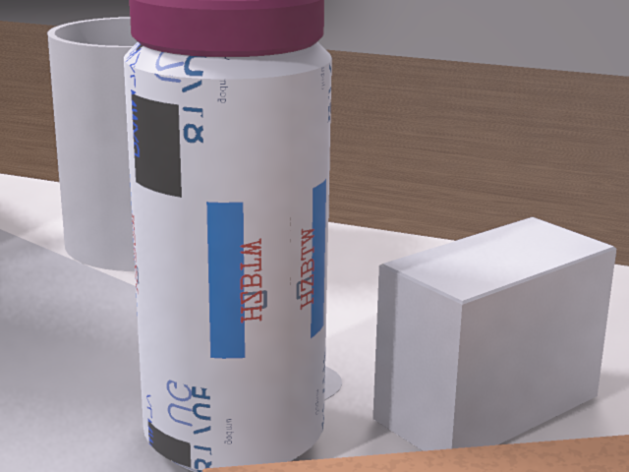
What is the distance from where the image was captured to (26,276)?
474 mm

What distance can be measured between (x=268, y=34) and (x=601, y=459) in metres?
0.15

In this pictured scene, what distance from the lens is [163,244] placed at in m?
0.30

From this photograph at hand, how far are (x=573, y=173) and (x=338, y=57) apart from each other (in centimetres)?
189.6

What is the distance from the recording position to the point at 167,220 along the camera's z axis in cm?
29.5

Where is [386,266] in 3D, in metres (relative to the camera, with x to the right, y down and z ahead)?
(0.024, 0.010, 0.338)

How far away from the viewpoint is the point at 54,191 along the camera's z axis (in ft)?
1.93

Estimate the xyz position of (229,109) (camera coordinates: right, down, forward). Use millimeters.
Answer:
(-23, -34, 279)

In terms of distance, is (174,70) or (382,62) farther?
(382,62)

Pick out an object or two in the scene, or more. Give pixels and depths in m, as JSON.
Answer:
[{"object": "jar", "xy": [230, 225], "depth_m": 0.291}]

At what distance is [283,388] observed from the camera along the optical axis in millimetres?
316

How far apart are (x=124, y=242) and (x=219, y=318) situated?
0.615 feet

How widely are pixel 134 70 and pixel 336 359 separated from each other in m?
0.16

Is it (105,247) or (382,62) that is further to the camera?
(382,62)

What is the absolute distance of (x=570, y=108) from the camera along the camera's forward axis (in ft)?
13.16

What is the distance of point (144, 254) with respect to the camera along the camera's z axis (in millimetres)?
307

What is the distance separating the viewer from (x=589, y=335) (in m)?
0.36

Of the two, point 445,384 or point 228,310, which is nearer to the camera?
point 228,310
